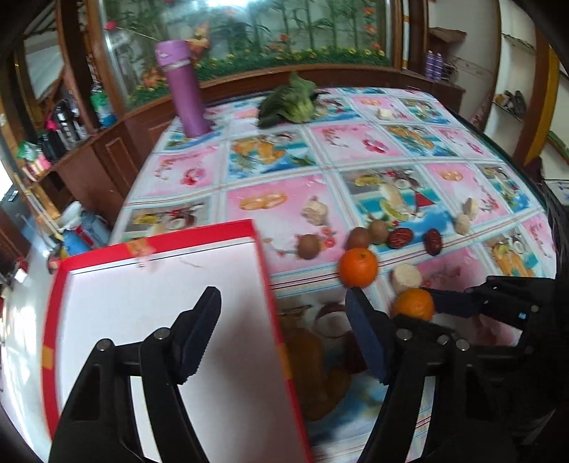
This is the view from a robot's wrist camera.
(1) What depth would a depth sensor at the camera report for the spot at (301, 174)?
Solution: 27.7 cm.
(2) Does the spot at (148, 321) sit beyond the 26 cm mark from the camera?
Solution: No.
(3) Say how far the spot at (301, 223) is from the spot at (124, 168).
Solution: 141.3 cm.
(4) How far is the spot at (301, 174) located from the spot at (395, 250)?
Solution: 15.2 cm.
